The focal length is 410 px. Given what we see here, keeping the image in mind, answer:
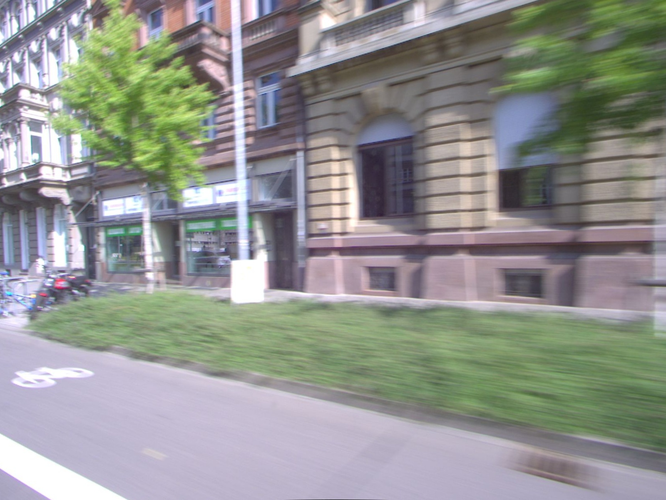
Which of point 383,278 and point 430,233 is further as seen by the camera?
point 383,278

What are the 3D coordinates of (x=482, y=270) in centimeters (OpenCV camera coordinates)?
(357, 48, 973)

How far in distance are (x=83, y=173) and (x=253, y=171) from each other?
1134 centimetres

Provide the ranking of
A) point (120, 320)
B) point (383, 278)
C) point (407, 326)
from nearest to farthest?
1. point (407, 326)
2. point (120, 320)
3. point (383, 278)

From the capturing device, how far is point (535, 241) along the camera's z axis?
9.11 m

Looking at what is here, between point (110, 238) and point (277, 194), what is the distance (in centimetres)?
961

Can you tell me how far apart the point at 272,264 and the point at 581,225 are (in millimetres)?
9302

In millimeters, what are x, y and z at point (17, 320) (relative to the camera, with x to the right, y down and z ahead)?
(-7335, 1578, 9506)

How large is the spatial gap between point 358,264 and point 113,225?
1300cm

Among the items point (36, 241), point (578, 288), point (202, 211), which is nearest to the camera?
point (578, 288)

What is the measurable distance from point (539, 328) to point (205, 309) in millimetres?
5421

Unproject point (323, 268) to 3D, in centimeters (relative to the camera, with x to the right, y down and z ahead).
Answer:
(-29, 54, 1210)

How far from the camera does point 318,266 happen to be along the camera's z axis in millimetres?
12166

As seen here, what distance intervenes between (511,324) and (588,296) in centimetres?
461

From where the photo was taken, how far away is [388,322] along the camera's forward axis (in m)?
5.66

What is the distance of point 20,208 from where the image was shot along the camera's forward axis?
24.1 m

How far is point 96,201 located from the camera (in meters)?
19.2

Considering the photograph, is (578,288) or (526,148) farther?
(578,288)

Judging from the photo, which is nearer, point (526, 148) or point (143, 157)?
point (526, 148)

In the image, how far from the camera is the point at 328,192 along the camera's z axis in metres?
12.0

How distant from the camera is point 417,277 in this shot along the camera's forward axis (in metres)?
10.6

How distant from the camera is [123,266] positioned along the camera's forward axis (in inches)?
753

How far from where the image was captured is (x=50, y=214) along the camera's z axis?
21854 millimetres
